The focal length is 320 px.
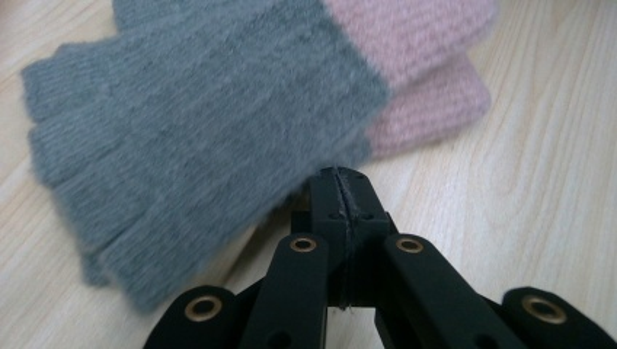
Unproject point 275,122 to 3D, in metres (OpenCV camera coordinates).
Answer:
(-0.011, -0.018, 0.107)

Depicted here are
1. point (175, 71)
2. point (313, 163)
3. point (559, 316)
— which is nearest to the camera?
point (559, 316)

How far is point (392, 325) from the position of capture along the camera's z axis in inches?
2.63

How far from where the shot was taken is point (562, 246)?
119 mm

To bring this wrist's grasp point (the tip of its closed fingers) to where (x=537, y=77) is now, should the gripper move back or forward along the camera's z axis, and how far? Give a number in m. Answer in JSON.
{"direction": "forward", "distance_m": 0.033}

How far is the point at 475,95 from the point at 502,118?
0.97 inches

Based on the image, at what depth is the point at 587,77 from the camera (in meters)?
0.150

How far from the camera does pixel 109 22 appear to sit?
13.7 centimetres

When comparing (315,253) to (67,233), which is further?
(67,233)

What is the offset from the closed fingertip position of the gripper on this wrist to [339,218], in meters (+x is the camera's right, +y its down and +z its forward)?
(-0.002, 0.003, -0.037)

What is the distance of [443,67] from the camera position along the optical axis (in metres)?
0.119

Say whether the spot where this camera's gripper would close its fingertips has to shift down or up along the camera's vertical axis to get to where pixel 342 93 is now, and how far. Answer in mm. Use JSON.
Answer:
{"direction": "up", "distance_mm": 36}

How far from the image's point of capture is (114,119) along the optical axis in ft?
0.359

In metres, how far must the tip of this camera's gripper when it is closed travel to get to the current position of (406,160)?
0.034

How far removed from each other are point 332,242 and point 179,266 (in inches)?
1.95

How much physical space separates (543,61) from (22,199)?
0.736 ft

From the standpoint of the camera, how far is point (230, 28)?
0.118m

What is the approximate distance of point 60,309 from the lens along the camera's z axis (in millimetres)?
97

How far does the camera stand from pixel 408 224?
4.57 inches

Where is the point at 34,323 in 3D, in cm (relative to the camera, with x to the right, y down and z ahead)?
(-8.3, 4.5, 9.5)

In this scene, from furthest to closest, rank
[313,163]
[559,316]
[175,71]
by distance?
1. [175,71]
2. [313,163]
3. [559,316]

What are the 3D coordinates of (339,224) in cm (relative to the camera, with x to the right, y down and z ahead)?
(0.7, 1.2, 7.5)

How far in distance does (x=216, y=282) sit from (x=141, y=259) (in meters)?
0.024

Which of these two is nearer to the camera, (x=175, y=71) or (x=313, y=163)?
(x=313, y=163)

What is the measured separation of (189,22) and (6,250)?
0.101 meters

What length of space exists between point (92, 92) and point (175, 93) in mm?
33

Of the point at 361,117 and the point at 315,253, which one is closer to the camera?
the point at 315,253
